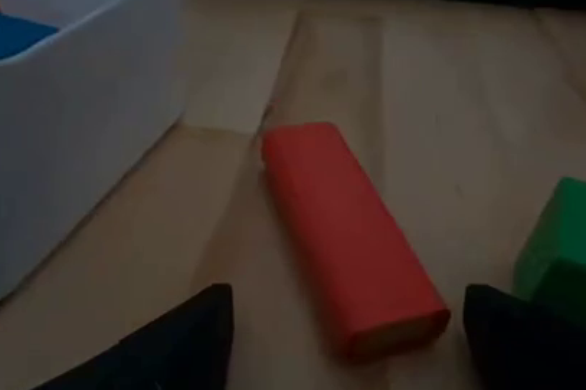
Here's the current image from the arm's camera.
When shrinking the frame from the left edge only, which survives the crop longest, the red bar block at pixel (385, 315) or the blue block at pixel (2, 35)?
The red bar block.

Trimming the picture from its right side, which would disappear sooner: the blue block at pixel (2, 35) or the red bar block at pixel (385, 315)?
The red bar block.

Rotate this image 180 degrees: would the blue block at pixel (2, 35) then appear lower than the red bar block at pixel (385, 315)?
Yes.

